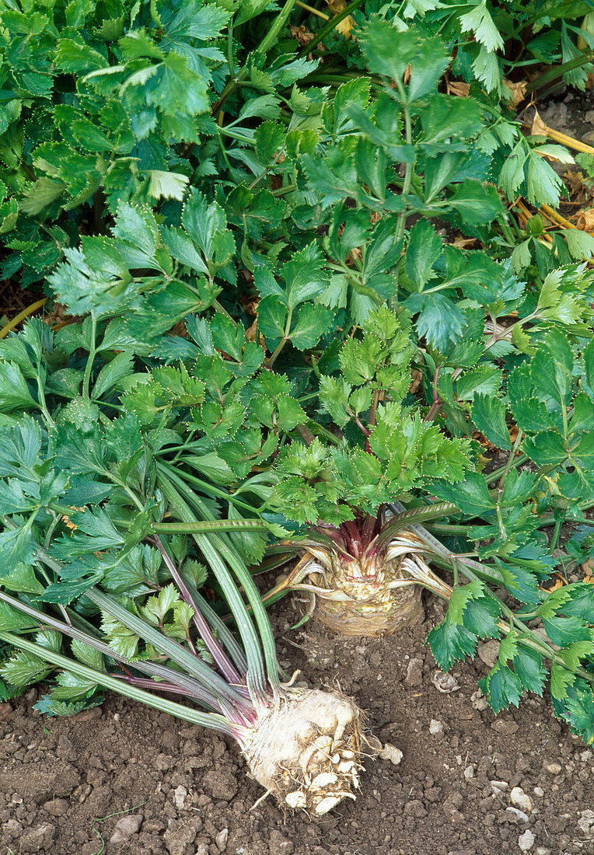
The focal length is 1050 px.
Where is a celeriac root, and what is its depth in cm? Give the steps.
Position in the image: (368, 587)
Opposite edges: (289, 587), (446, 584)
Span in the image = √((446 - 289)² + (587 - 584)²) = 157 px
Real span ≈ 14.6 cm
Depth = focal length · real span / span in the image = 1050 · 14.6 / 157 = 97.6 cm
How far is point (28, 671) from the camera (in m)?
0.93
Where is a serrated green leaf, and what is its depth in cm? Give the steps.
Position in the image: (491, 420)
Opposite edges: (479, 393), (508, 449)
Span in the image = √((508 - 479)² + (449 - 393)²) = 63 px
Real span ≈ 5.1 cm
Depth = focal length · real span / span in the image = 1050 · 5.1 / 63 = 85.0 cm
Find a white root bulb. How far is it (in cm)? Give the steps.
Position in the image: (309, 750)
Opposite edges: (293, 808), (322, 692)
Span in the image = √((322 - 293)² + (808 - 692)²) = 120 px
Real span ≈ 10.0 cm
Depth = focal length · real span / span in the image = 1050 · 10.0 / 120 = 87.5 cm
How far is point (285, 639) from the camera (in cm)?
101.7
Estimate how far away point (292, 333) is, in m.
0.88
